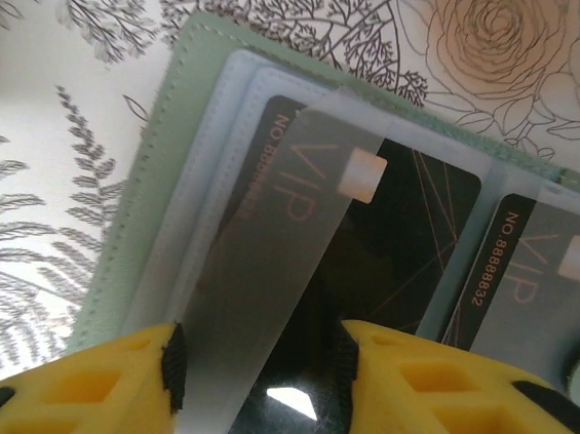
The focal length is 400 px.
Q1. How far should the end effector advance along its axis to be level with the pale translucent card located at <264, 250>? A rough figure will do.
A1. Around 1 centimeter to go.

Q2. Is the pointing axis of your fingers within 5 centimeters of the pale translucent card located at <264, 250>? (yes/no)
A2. yes

